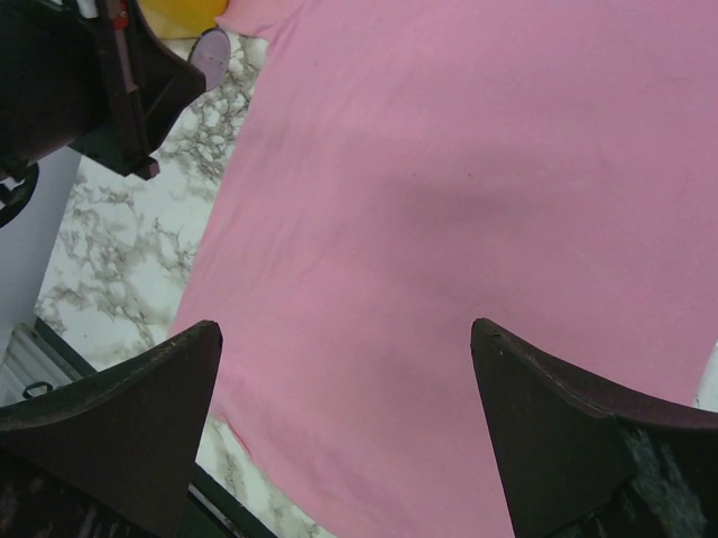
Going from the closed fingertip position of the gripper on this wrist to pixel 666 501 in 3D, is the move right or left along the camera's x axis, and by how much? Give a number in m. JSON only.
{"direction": "right", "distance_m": 0.046}

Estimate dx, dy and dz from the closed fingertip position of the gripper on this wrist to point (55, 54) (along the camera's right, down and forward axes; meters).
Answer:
(-0.116, -0.106, 0.025)

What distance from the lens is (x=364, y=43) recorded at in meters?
0.421

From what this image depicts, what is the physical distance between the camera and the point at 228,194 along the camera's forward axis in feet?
1.614

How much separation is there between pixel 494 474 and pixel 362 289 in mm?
173

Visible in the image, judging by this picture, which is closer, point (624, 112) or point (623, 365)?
point (623, 365)

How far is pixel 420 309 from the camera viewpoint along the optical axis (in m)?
0.350

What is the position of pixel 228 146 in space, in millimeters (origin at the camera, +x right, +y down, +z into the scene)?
(-154, -144, 505)

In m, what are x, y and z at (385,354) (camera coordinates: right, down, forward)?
(0.019, 0.068, 0.361)

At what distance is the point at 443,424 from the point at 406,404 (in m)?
0.033

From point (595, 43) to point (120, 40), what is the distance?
0.997 ft

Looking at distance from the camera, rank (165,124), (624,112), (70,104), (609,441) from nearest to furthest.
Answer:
(609,441)
(70,104)
(165,124)
(624,112)

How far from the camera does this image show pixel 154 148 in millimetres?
249

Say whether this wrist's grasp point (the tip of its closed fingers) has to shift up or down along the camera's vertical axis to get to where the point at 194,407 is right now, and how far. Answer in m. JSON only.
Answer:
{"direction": "down", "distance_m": 0.019}

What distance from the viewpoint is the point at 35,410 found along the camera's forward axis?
0.075 m

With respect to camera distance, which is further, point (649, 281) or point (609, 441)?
point (649, 281)

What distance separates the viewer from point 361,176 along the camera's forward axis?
39.9 centimetres

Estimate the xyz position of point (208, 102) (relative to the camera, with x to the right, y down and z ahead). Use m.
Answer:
(-0.189, -0.208, 0.538)

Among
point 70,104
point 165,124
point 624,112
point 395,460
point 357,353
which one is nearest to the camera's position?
point 70,104

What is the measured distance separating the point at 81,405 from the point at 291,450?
0.348 m

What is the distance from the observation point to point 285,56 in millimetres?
476

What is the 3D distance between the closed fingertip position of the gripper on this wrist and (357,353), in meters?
0.231

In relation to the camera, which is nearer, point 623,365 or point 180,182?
point 623,365

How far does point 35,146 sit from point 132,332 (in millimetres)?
426

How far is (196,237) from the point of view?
51.1 centimetres

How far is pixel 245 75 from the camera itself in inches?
19.99

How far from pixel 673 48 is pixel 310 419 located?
0.388m
